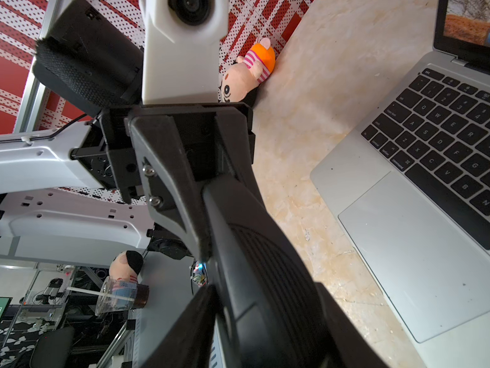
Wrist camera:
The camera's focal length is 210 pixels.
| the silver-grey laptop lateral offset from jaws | Right by 7 inches. |
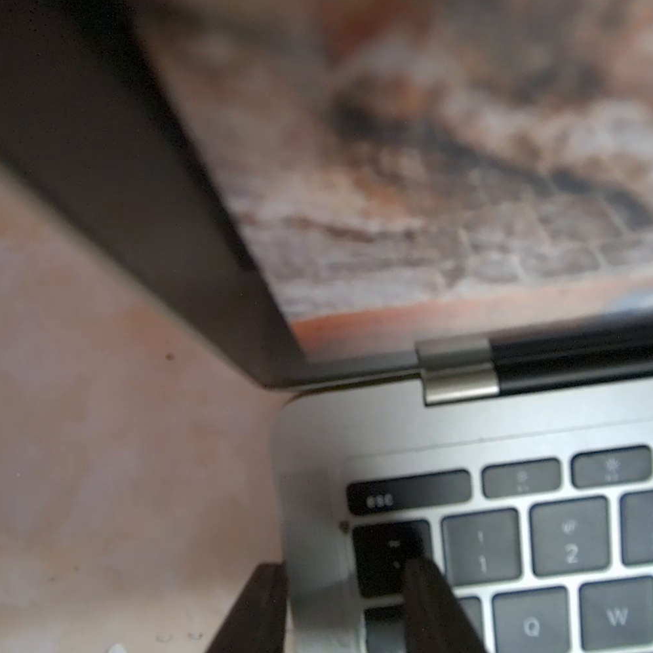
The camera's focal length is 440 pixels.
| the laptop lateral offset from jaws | Right by 2 inches. |
